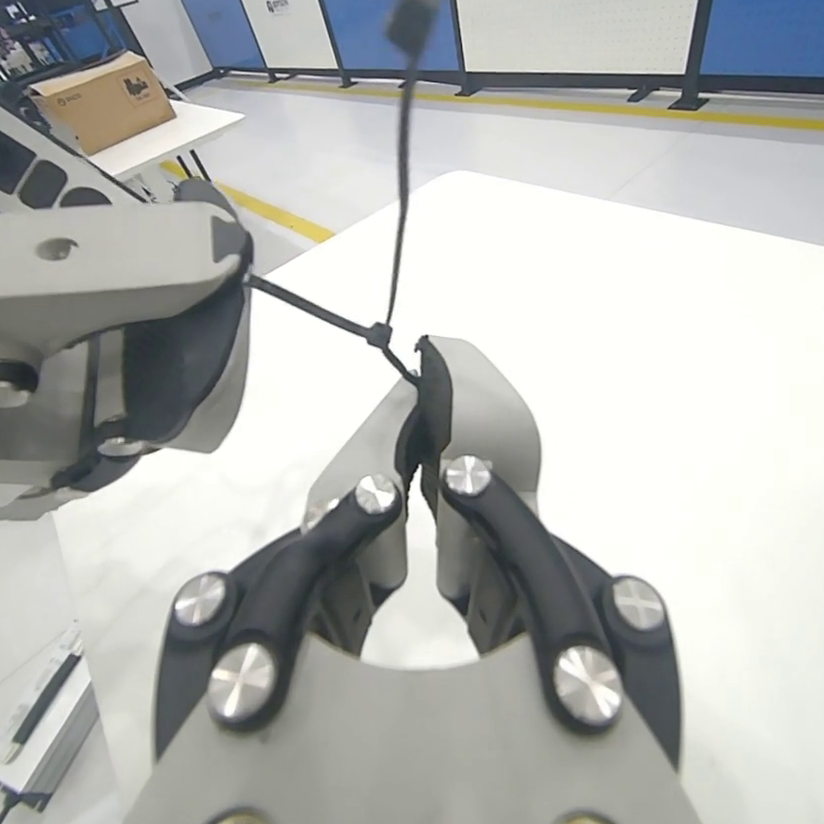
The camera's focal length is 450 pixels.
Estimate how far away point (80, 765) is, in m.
0.787
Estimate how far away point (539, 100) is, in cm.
243.0
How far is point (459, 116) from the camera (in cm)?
253.2
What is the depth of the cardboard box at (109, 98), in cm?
134.6
